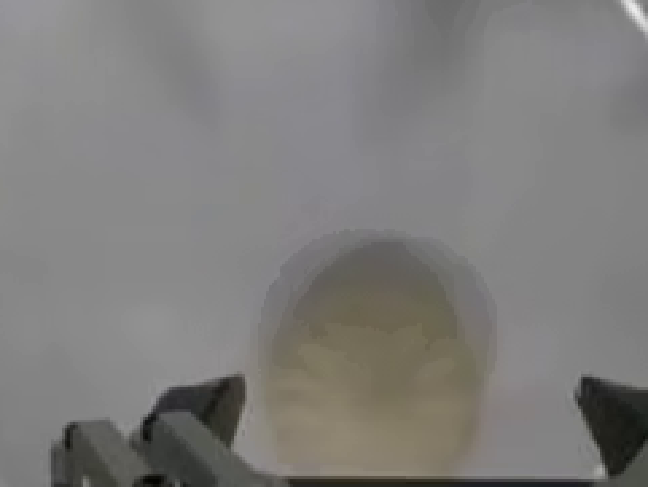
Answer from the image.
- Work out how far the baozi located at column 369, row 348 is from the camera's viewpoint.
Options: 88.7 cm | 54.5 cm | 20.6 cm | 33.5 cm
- 33.5 cm
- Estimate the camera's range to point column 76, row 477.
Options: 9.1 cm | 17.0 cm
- 17.0 cm
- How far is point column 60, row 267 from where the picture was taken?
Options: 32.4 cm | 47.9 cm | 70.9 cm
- 32.4 cm
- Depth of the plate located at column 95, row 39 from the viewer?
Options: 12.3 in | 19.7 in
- 12.3 in
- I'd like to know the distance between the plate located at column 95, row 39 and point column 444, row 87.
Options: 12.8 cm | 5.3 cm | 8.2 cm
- 12.8 cm
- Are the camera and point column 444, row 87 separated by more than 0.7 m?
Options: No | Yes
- No
